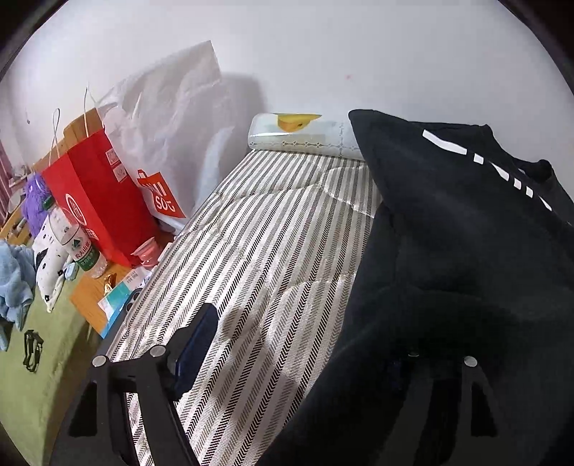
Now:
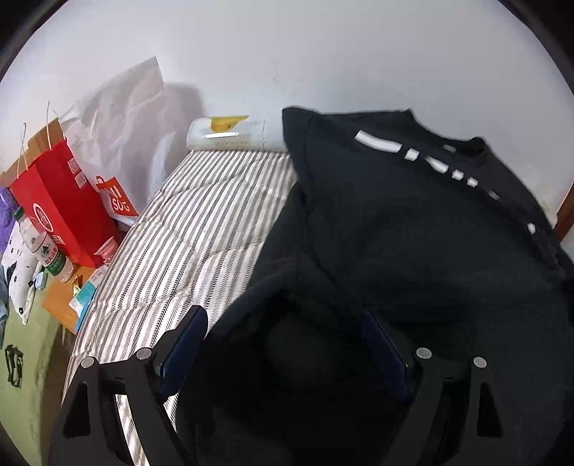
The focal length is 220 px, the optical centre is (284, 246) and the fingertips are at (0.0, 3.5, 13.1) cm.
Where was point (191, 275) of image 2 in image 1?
[264, 310]
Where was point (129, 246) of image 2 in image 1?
[176, 260]
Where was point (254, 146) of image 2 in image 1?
[329, 150]
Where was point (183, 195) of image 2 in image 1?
[247, 202]
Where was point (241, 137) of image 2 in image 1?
[315, 139]
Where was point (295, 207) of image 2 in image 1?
[388, 231]
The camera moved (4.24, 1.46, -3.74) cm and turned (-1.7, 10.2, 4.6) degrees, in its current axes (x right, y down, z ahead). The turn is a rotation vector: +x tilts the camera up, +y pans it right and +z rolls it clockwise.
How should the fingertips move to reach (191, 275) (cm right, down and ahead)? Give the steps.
Same point in image 1: (264, 310)
Lens distortion: too large to triangulate
Estimated depth ≈ 16.6 cm
Right of the camera ≈ -7.5 cm
Down from the camera ≈ 2.4 cm
Offset = (right, down, depth) − fingertips = (-7.5, 2.4, 16.6) − (0.0, 3.5, 13.1) = (-7.5, -1.1, 3.5) cm
Would the fingertips close on that exact spot? no
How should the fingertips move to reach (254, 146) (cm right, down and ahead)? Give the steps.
Same point in image 1: (329, 150)
Lens distortion: too large to triangulate
Estimated depth ≈ 27.3 cm
Right of the camera ≈ -3.9 cm
Down from the camera ≈ -13.5 cm
Offset = (right, down, depth) − fingertips = (-3.9, -13.5, 27.3) − (0.0, 3.5, 13.1) = (-3.9, -17.0, 14.2) cm
Would the fingertips close on that exact spot? no
